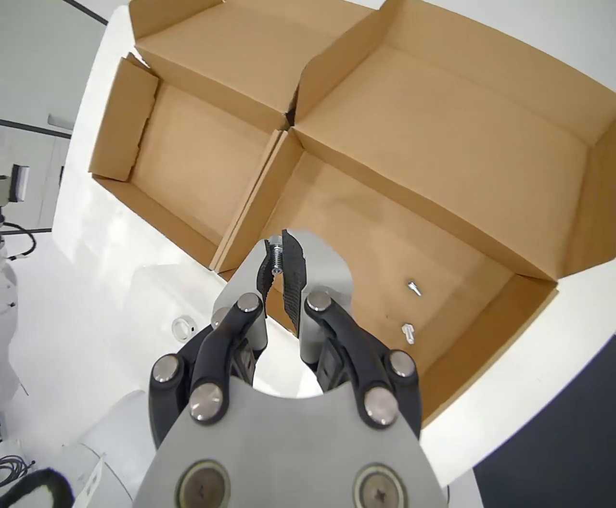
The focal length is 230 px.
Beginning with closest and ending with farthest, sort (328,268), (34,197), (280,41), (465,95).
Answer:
(328,268)
(465,95)
(280,41)
(34,197)

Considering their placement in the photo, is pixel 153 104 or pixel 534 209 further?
pixel 153 104

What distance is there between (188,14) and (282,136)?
0.335m

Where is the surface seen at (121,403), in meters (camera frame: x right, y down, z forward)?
(-0.382, 0.350, 0.497)

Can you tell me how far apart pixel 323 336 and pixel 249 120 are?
35.2cm

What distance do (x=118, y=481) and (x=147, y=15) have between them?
786 millimetres

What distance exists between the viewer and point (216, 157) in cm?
38.2

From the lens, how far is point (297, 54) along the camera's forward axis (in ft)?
1.011

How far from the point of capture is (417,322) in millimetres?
296

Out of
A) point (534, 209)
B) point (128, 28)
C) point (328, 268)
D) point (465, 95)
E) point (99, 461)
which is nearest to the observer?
point (328, 268)

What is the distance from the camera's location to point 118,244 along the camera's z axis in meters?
0.503

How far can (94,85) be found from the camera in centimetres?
47.6

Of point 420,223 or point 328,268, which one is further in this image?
point 420,223

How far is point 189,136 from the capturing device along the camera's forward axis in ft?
1.300

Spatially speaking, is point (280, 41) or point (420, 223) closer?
point (420, 223)

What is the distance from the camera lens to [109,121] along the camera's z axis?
38.4cm

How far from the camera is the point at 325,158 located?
0.307 m

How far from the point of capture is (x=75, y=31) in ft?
1.904

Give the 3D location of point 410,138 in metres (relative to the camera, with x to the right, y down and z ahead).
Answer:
(0.127, -0.118, 0.242)

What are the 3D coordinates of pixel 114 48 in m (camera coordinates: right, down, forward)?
(-0.372, -0.416, 0.448)

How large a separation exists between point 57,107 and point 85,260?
529mm

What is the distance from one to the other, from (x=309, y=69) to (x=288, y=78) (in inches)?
2.43

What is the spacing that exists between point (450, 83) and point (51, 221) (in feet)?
4.202
